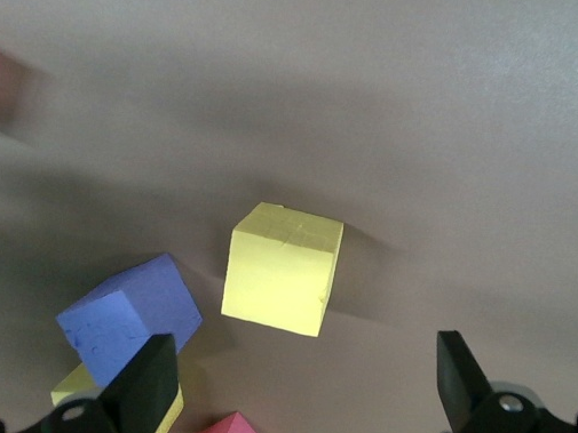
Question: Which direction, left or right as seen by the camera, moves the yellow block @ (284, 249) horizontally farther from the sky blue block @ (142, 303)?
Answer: right

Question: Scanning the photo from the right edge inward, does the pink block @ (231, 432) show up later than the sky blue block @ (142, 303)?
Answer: no

